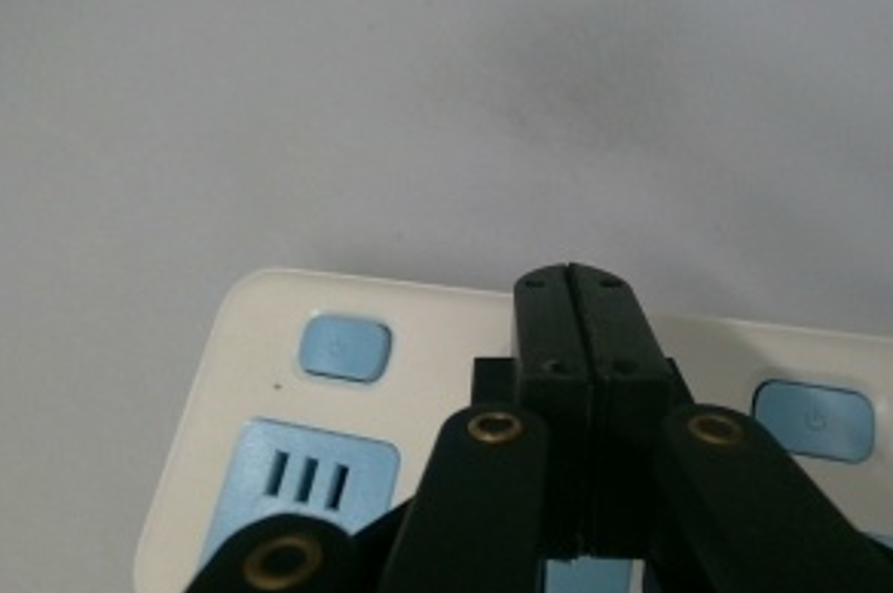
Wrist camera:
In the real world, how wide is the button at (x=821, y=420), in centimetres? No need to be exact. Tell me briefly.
The width of the button at (x=821, y=420) is 1 centimetre.
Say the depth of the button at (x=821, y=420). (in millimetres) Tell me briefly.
From the viewpoint of this photo, the button at (x=821, y=420) is 105 millimetres away.
